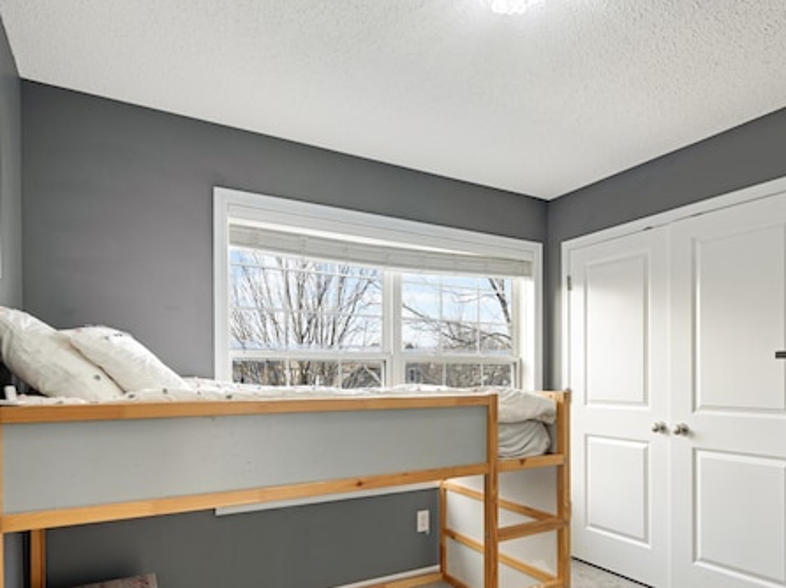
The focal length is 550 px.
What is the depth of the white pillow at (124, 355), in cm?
168.7
